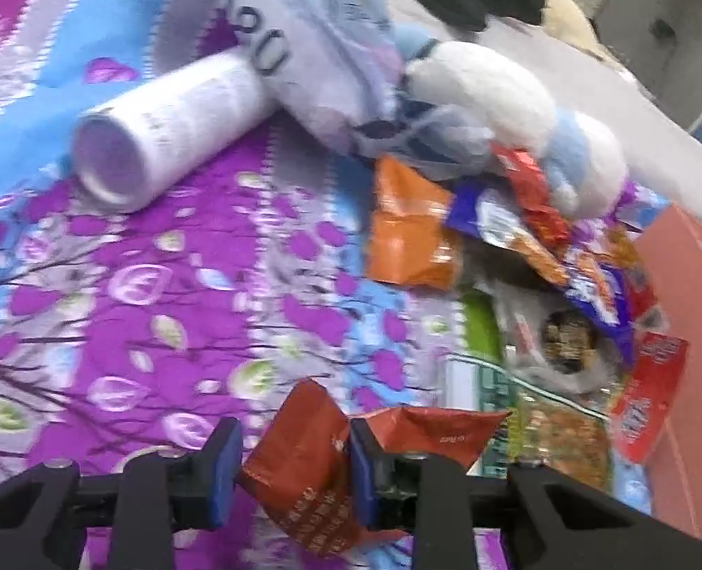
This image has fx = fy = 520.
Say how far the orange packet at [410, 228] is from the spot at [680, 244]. 23.1 centimetres
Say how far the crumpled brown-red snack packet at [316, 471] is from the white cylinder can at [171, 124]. 18.6 centimetres
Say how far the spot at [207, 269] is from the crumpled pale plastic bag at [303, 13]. 16.7 centimetres
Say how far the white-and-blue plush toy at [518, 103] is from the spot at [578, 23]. 94.9 centimetres
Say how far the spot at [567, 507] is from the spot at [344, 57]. 27.3 centimetres
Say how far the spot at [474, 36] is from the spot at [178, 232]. 58.0 centimetres
